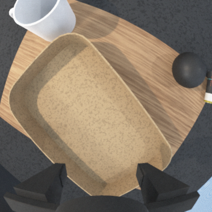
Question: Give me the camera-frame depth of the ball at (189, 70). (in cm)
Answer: It's 17.7 cm away.

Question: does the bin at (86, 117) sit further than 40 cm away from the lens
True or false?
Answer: False.

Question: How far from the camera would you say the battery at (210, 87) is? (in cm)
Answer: It's 22.2 cm away.

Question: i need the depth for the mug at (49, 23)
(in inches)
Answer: Roughly 6.1 in.

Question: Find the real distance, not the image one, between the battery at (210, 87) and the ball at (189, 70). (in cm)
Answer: It comes to 10.4 cm.

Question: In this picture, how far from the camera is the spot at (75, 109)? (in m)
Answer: About 0.251 m from the camera.

